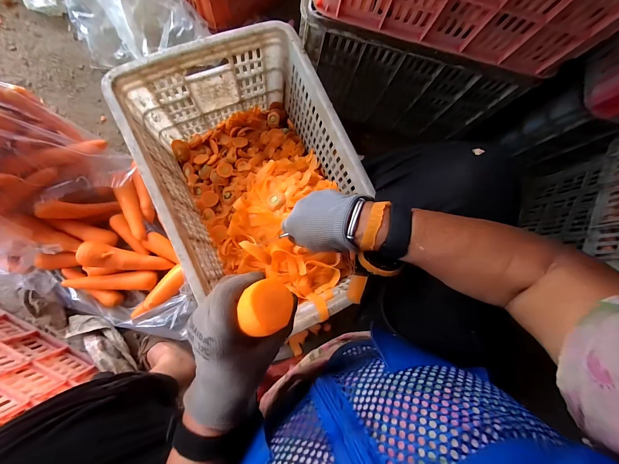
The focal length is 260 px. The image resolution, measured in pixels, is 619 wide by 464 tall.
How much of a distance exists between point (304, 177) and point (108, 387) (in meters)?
0.476

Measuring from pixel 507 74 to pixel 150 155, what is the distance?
699 mm

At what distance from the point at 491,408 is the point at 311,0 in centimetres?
63.1

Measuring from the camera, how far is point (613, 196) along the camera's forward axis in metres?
0.498

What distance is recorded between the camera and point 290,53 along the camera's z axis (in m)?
0.508

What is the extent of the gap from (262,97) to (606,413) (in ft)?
2.421

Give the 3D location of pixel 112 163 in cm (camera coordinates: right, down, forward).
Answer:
(-44.4, -15.5, 59.1)

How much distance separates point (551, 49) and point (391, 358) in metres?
0.596

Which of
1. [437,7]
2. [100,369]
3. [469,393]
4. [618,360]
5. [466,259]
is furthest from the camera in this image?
[100,369]

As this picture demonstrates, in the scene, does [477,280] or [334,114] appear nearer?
[477,280]

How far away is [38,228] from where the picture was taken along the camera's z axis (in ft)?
1.844

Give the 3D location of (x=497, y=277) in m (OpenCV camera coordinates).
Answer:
(0.187, 0.045, 0.261)

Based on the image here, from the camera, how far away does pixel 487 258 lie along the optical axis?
259 mm

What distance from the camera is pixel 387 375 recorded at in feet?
0.813

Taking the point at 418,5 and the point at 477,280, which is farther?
the point at 418,5

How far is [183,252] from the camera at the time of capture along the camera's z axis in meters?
0.413

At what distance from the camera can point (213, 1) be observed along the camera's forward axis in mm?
647

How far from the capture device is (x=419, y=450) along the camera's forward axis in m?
0.185

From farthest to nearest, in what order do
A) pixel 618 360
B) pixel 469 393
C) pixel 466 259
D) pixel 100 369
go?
pixel 100 369 → pixel 466 259 → pixel 469 393 → pixel 618 360

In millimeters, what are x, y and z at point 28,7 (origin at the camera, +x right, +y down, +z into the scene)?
(-715, -573, 667)

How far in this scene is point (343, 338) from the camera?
0.387 metres

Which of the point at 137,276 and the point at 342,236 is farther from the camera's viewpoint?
the point at 137,276

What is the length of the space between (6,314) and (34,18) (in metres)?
0.749
